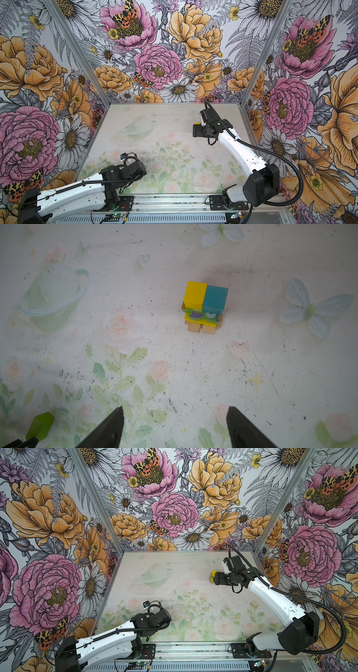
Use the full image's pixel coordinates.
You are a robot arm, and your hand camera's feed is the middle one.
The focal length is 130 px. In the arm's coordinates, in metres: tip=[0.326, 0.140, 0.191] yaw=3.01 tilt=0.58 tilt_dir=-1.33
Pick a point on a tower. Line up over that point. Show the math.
Tower: at (205, 307)
Spot straight below the gripper: (193, 373)
Error right in the picture ≈ 0.025 m
Error up in the picture ≈ 0.106 m
Picture right, in the arm's axes = (cos(yaw), sin(yaw)) = (cos(3.01), sin(3.01)) = (-0.991, 0.131)
Picture up, in the arm's axes = (-sin(yaw), cos(yaw)) = (-0.131, -0.991)
Move = error right × picture right + error up × picture up = 0.025 × (-0.991, 0.131) + 0.106 × (-0.131, -0.991) = (-0.039, -0.102) m
New position = tip + move = (0.326, 0.140) + (-0.039, -0.102) = (0.287, 0.038) m
Distance to move = √((-0.039)² + (-0.102)²) = 0.109 m
Lined up to begin with (within 0.02 m)? 0.109 ≥ 0.02, so no
